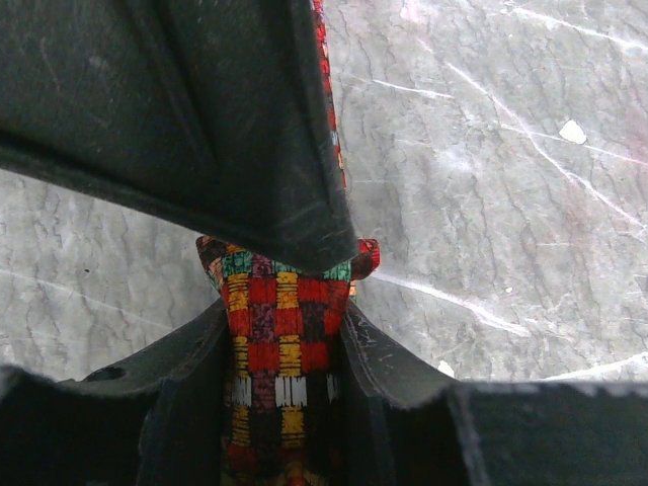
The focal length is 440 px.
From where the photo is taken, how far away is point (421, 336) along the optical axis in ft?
0.506

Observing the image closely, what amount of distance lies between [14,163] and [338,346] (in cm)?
7.3

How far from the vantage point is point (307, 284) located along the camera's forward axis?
0.105 metres

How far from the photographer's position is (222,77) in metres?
0.073

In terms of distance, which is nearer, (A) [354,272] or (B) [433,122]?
(A) [354,272]

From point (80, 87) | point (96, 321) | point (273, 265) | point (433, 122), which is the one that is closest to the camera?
point (80, 87)

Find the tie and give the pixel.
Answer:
[282, 305]

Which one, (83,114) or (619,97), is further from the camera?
(619,97)

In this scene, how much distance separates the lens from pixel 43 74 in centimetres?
6.4

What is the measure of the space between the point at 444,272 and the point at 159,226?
0.106 m

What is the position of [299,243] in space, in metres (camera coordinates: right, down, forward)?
(-0.005, 0.000, 0.091)

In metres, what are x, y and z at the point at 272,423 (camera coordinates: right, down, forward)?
(-0.011, 0.040, 0.096)

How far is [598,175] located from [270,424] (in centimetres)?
15.4

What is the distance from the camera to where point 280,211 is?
8.7 cm

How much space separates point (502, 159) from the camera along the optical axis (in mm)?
170

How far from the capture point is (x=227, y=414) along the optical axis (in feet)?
0.340

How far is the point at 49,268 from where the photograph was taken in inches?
6.05

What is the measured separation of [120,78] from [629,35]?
0.676ft
